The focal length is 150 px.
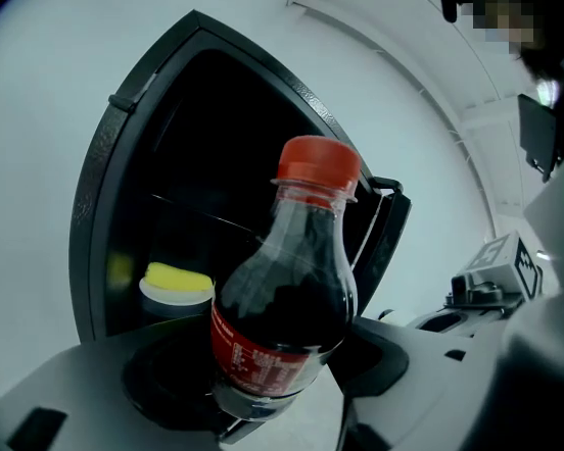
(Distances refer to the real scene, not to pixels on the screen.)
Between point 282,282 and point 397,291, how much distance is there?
5.076 ft

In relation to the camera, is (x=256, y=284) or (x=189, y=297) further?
(x=189, y=297)

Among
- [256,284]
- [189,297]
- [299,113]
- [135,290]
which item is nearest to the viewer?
[256,284]

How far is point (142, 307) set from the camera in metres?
0.203

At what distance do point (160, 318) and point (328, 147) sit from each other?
371 mm

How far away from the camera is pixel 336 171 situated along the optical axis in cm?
7.4

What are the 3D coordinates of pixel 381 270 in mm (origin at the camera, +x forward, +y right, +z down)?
(251, 183, 79)

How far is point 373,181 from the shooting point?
0.852 feet

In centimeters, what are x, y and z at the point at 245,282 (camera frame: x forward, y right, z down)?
(7.9, -2.0, 3.1)

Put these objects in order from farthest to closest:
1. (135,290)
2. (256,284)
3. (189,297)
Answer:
(189,297)
(135,290)
(256,284)

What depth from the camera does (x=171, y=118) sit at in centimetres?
10.6

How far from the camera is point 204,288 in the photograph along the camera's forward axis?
1.078ft

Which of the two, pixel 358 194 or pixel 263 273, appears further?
pixel 358 194

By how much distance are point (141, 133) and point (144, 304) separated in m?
0.302

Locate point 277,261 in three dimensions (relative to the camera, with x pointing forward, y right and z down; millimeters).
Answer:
(80, -2, 19)

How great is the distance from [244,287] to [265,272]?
0.014 m

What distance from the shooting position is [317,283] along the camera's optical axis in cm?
7.5

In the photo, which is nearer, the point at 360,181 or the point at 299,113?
the point at 299,113

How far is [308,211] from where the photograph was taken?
84 millimetres

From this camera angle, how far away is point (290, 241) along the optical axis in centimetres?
8.3

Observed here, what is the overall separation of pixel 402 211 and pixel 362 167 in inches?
4.59

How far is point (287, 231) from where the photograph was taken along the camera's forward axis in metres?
0.085

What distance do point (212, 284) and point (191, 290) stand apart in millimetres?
62
